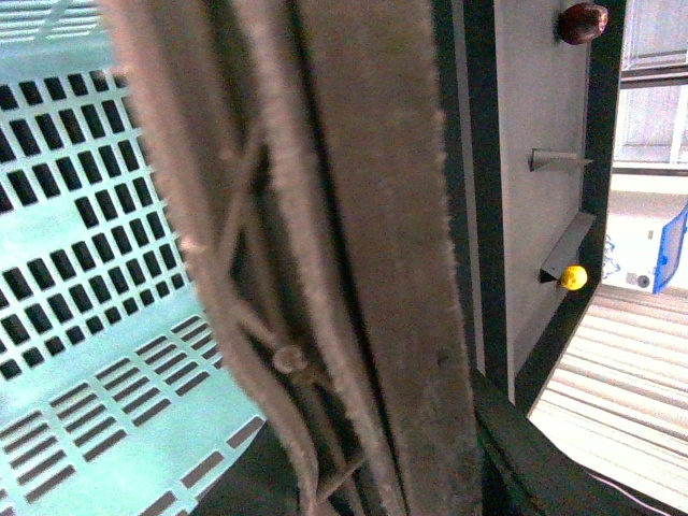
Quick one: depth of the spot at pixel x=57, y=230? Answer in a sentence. In this image, the depth of the spot at pixel x=57, y=230 is roughly 27.3 cm.
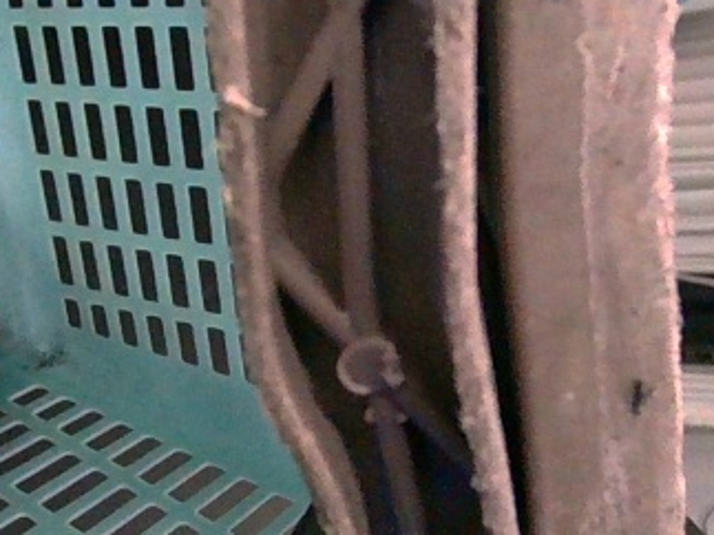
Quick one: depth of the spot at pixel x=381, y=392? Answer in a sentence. In this image, the depth of the spot at pixel x=381, y=392 is roughly 7.4 cm.
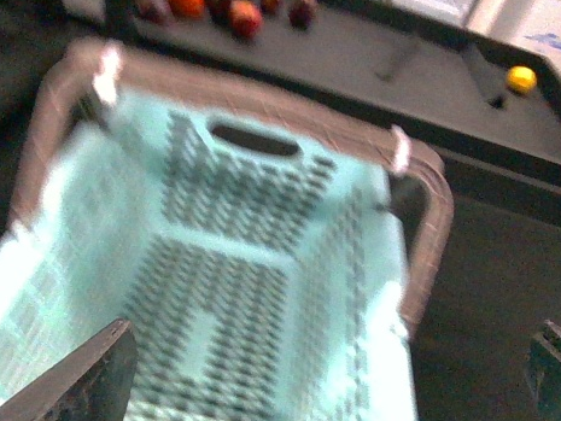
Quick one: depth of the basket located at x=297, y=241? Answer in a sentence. In this image, the depth of the basket located at x=297, y=241 is roughly 60.9 cm.
